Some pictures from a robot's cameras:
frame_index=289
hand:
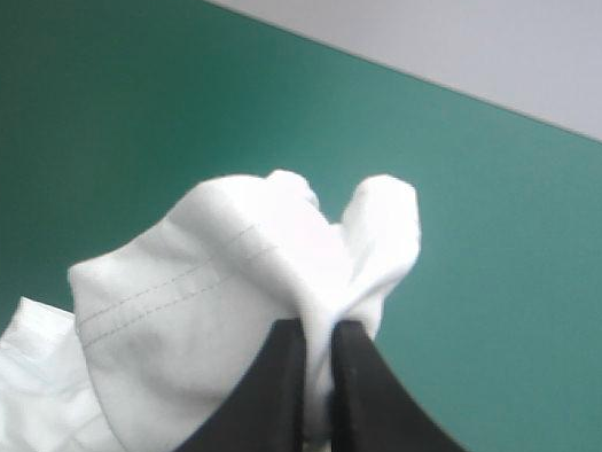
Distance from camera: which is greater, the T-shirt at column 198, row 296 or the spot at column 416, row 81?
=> The spot at column 416, row 81.
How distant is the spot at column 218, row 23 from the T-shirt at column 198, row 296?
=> 594mm.
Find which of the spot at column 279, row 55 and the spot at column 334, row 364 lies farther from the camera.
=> The spot at column 279, row 55.
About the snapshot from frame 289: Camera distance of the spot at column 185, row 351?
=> 135mm.
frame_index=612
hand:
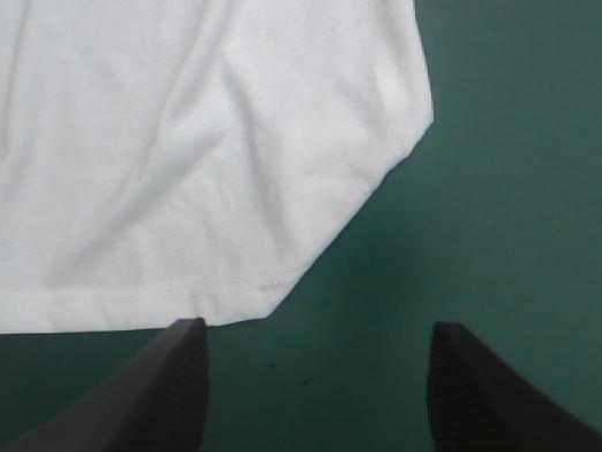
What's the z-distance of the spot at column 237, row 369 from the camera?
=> 291mm.
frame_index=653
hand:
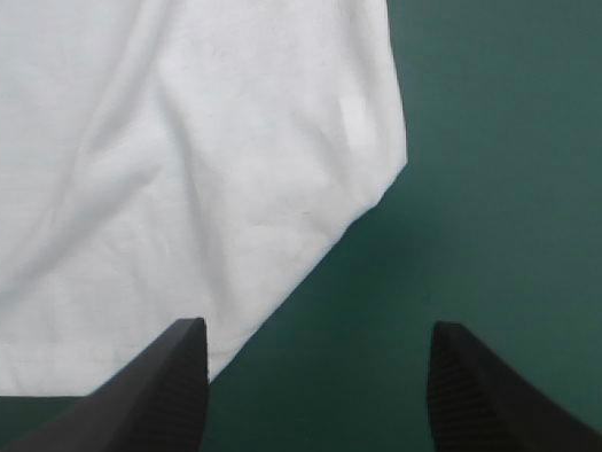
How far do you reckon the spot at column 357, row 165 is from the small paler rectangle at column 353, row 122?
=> 18mm.
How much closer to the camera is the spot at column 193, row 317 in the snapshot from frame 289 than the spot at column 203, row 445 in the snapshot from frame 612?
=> 159mm.
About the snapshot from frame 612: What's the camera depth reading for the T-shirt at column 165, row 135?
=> 286mm.
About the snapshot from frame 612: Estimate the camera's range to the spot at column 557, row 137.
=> 270mm.
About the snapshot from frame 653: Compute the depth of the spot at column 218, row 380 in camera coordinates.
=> 247mm.
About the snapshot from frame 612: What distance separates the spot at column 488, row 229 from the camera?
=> 275mm.
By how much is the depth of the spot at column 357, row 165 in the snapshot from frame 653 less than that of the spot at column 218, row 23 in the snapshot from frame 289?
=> 436mm.
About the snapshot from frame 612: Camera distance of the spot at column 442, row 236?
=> 278mm.
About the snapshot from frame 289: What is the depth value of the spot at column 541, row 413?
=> 487mm.
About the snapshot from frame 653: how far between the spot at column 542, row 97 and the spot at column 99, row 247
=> 192mm.
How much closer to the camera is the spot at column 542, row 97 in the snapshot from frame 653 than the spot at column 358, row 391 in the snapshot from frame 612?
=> 62mm.
